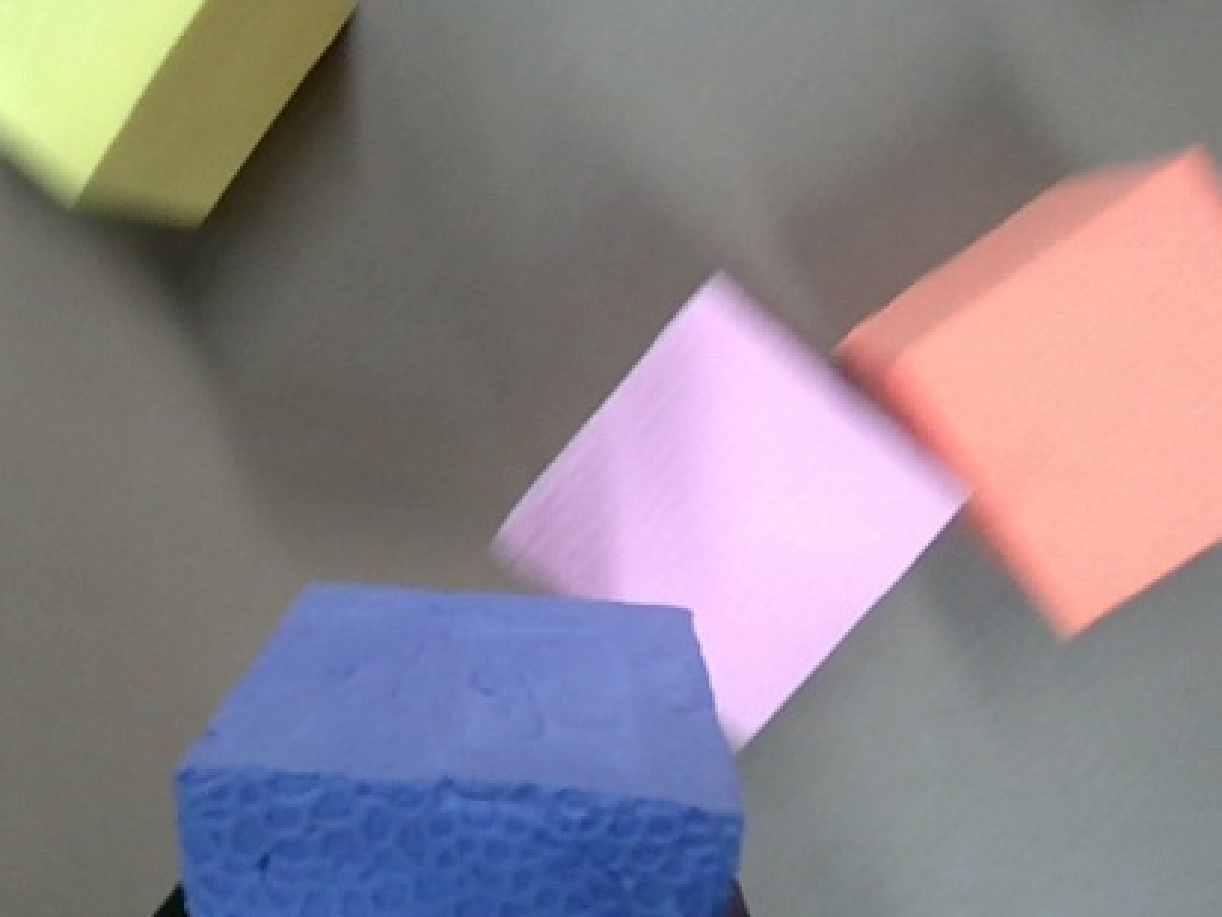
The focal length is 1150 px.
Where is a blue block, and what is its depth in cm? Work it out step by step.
Position in the image: (458, 805)
Endpoints: (185, 879), (731, 879)
Size in pixels = 731 - 185 = 546 px
True size ≈ 5.7 cm
Distance = focal length * true size / size in pixels = 1150 * 5.7 / 546 = 12.0 cm
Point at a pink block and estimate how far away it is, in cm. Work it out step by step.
Position in the image: (734, 491)
Endpoints: (601, 407), (853, 623)
Size in pixels = sqrt((853 - 601)^2 + (623 - 407)^2) = 332 px
True size ≈ 5.9 cm
Distance = focal length * true size / size in pixels = 1150 * 5.9 / 332 = 20.4 cm
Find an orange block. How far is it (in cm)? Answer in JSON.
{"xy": [1131, 387], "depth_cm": 19.4}
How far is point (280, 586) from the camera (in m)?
0.281
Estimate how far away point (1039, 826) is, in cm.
27.2
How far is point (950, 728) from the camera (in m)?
0.271
